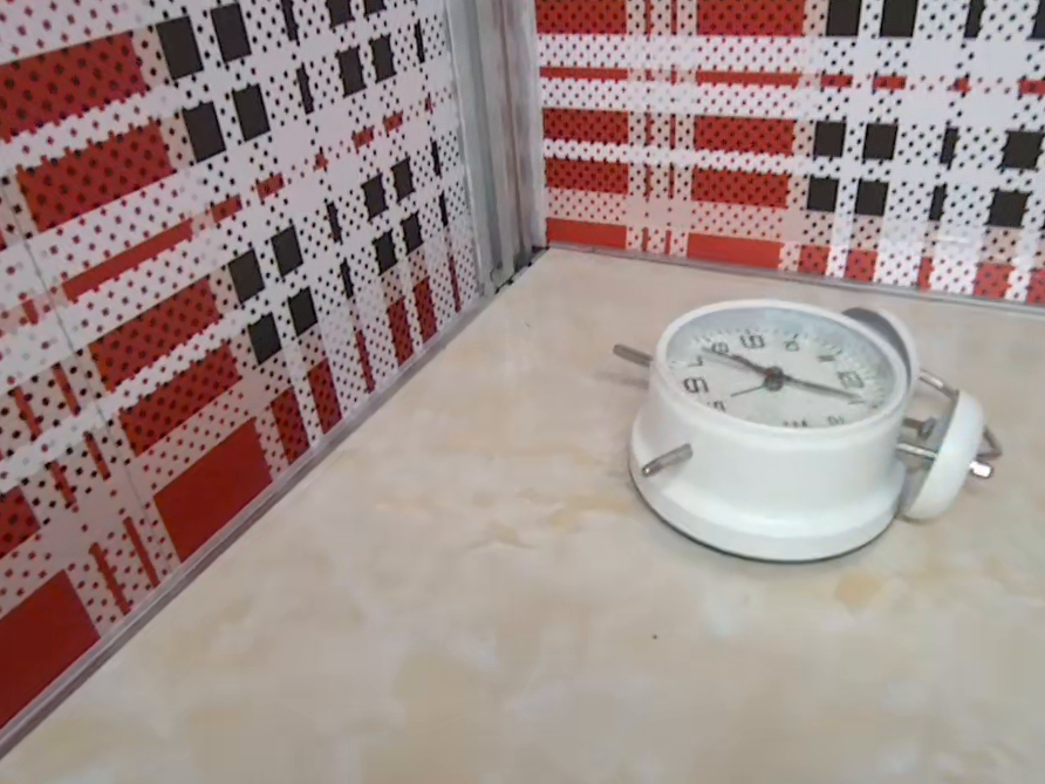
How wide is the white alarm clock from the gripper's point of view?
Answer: Edge to edge, the white alarm clock spans 13.1 cm.
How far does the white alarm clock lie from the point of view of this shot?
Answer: The depth at the white alarm clock is 30.7 cm.
